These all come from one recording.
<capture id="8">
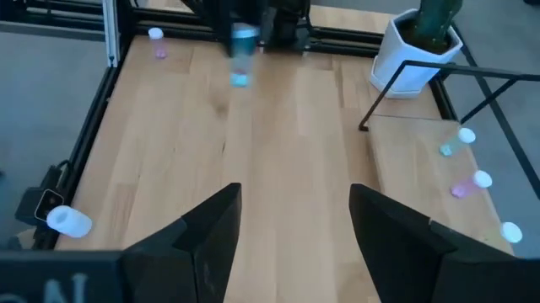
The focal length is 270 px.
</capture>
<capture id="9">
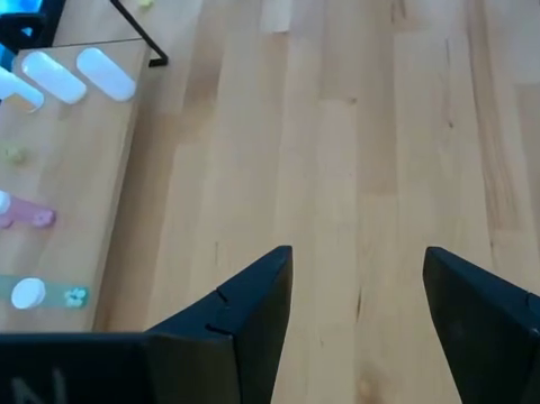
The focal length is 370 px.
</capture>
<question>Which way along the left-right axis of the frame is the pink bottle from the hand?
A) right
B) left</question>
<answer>B)</answer>
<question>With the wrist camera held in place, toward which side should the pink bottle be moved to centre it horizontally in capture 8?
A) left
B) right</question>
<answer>A)</answer>
